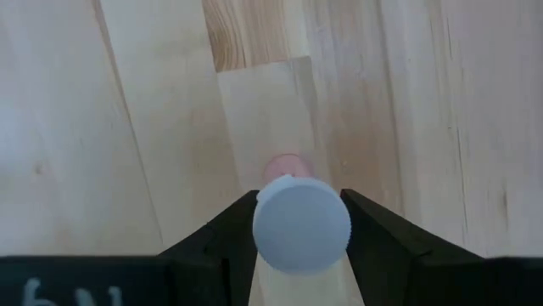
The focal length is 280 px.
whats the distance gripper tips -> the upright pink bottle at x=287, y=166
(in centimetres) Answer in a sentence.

The separation between the fingertips and the upright pink bottle at x=287, y=166 measures 2.6 cm.

